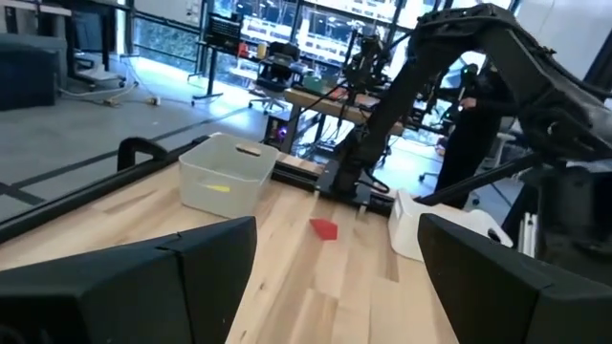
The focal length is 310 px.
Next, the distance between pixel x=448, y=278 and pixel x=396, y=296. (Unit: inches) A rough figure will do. ~16in
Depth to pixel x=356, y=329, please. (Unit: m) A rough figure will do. ~0.39m
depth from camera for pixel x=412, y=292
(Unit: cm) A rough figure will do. ~48cm
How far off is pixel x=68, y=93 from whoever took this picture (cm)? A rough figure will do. ~328cm
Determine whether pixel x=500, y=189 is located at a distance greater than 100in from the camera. yes
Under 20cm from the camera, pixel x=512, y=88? no
